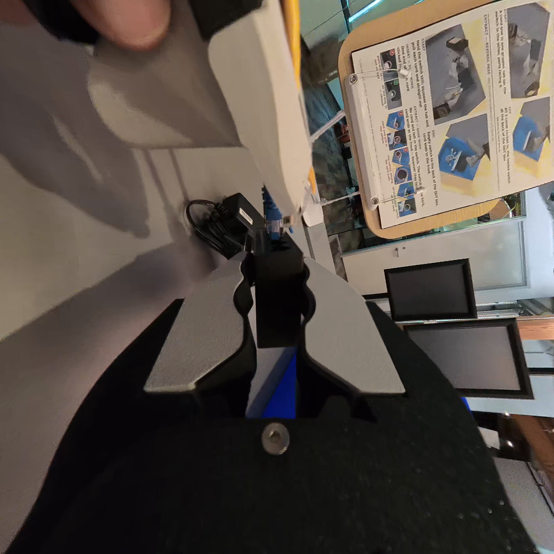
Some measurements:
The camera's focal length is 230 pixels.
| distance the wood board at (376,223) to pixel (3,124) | 17.8 in. |
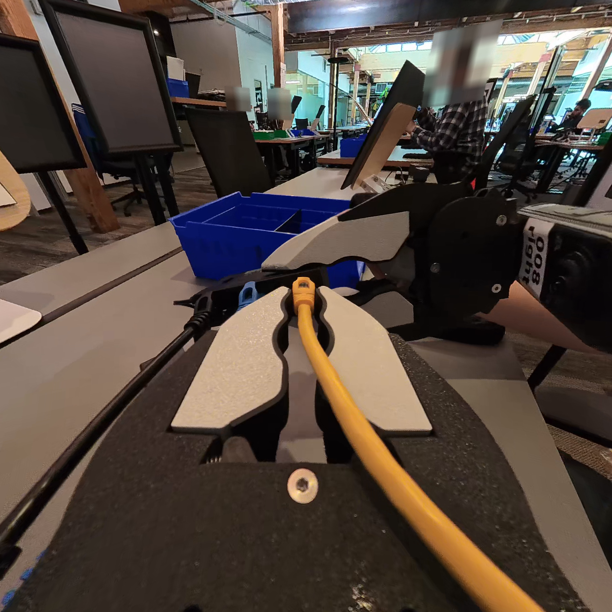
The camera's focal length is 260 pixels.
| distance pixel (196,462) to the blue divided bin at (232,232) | 13.6 in. |
